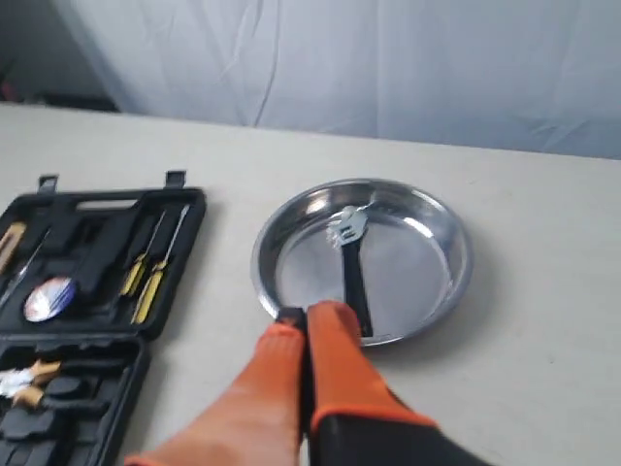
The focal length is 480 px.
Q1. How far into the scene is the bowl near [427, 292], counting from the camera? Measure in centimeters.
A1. 49.7

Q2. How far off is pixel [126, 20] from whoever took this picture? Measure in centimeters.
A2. 85.2

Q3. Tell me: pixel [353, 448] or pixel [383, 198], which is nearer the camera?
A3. pixel [353, 448]

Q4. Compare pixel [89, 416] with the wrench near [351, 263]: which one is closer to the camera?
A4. pixel [89, 416]

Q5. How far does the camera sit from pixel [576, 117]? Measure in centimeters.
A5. 67.0

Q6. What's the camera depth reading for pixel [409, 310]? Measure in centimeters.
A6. 48.5

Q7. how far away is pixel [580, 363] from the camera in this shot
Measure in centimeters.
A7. 42.2

